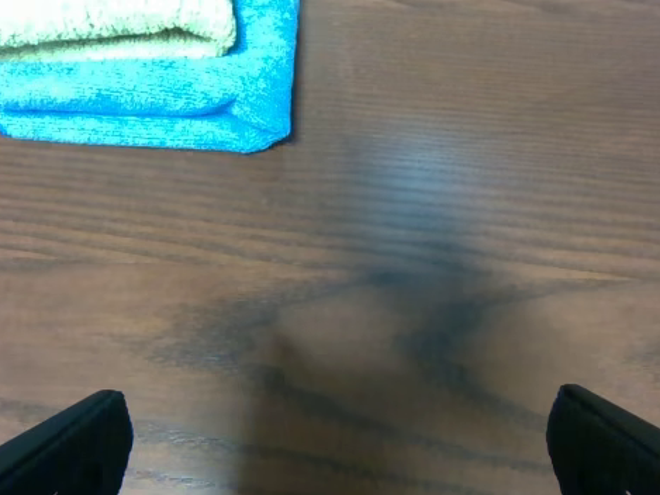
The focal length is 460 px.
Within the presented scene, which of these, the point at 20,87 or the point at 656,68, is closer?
the point at 20,87

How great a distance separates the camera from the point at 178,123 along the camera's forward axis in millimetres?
229

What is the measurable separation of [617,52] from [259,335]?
264 millimetres

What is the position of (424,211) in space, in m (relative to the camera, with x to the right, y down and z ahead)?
(0.047, -0.018, 0.226)

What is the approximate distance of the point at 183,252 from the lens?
0.711 feet

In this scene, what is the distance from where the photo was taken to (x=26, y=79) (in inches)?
8.20

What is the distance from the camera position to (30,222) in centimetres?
22.3

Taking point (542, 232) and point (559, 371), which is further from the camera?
point (542, 232)

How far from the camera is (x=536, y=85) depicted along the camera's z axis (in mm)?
259

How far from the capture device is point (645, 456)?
66 mm

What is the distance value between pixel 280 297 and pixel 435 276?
72mm

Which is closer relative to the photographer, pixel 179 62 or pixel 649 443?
pixel 649 443

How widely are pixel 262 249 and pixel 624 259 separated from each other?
17.3 cm

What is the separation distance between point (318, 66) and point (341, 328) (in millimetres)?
153

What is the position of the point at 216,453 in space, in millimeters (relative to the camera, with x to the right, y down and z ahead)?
(-46, 82, 182)

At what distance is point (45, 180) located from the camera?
0.761 feet

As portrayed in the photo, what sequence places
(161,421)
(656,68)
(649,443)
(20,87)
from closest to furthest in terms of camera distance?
(649,443) → (161,421) → (20,87) → (656,68)

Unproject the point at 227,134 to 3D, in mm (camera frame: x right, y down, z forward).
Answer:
(-51, -57, 229)

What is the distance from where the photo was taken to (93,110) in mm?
220

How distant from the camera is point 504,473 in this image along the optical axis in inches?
7.05

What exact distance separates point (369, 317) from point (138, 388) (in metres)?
0.103

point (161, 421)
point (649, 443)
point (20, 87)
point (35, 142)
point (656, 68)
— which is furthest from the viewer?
point (656, 68)
